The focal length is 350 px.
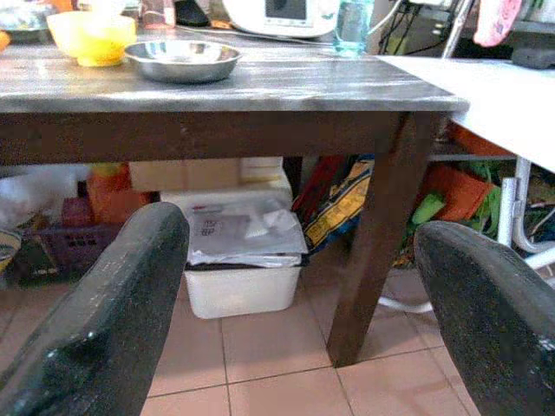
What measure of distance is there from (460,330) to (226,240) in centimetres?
83.0

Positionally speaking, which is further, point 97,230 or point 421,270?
point 97,230

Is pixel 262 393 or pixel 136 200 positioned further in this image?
pixel 136 200

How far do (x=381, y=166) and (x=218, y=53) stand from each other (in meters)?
0.322

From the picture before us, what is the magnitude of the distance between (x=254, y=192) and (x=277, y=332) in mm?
396

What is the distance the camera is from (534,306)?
2.45 inches

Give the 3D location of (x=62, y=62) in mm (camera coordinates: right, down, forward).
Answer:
(-305, -203, 492)

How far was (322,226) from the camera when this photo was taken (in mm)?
1037

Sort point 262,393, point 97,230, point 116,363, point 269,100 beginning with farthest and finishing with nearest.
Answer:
1. point 97,230
2. point 262,393
3. point 269,100
4. point 116,363

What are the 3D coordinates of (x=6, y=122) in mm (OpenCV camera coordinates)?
(-301, -93, 385)

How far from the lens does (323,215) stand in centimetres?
101.2

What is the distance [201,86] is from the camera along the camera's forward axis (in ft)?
1.454

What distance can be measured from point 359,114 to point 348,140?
0.041 m

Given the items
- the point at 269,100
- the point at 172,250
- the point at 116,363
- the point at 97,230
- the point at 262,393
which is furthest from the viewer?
the point at 97,230

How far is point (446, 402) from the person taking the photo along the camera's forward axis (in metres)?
0.839

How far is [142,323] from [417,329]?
107.4 cm

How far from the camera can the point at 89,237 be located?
1005 millimetres

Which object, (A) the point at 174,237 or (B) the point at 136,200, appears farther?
(B) the point at 136,200

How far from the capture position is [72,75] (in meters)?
0.444

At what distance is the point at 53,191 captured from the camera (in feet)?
3.329

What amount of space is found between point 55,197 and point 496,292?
1.180m

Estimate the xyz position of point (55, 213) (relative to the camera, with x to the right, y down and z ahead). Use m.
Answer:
(-0.654, 0.018, 1.017)

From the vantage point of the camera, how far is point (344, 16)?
0.699 m
